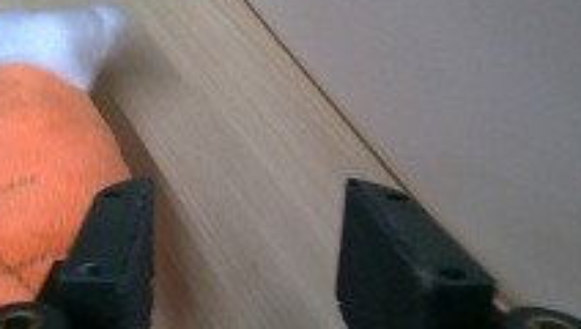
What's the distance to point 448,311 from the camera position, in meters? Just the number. 0.076
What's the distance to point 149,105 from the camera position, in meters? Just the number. 0.194
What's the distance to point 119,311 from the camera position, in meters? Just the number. 0.070
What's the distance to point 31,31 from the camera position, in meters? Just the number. 0.162
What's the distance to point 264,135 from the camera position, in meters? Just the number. 0.192
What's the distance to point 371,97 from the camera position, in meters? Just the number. 0.181
